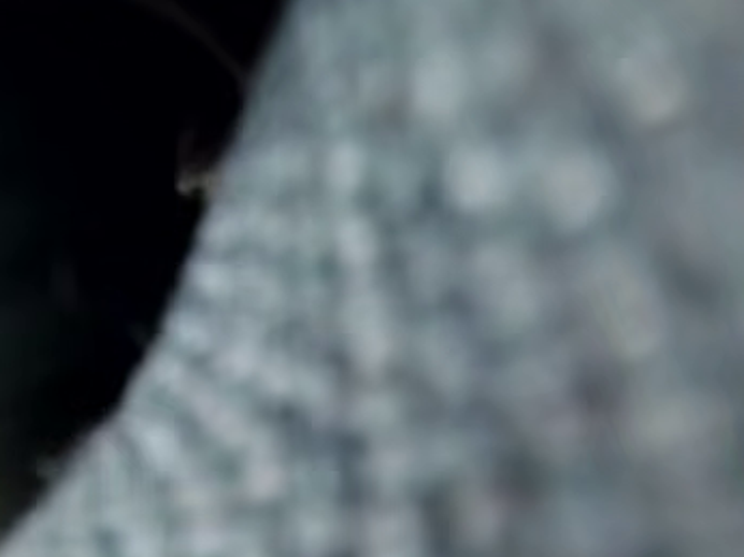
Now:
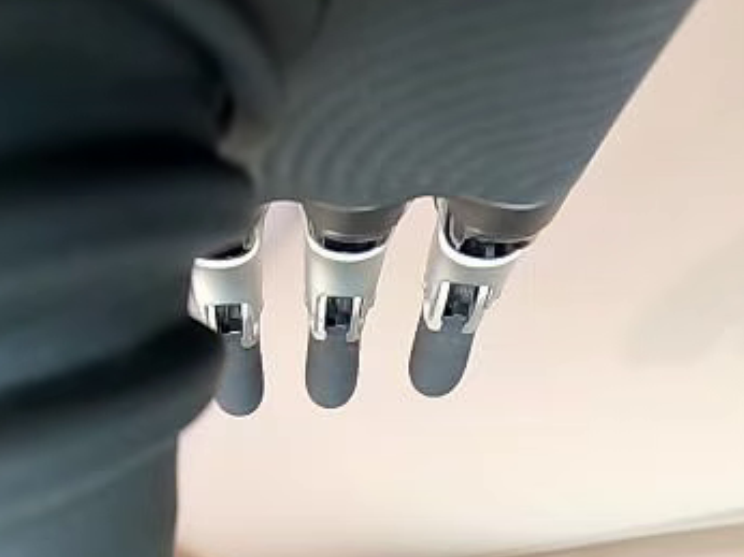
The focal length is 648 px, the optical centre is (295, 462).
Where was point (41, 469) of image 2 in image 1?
moved
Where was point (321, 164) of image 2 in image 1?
moved
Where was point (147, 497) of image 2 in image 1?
on the gripper
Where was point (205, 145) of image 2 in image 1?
on the gripper
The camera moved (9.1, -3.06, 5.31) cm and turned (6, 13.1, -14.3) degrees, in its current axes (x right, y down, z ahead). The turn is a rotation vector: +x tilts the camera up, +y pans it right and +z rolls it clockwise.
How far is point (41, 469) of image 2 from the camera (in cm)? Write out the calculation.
Same point in image 1: it moved, so can't triangulate
Estimated depth ≈ 6.1 cm
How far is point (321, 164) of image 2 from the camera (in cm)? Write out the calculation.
Same point in image 1: it moved, so can't triangulate
Estimated depth ≈ 8.1 cm
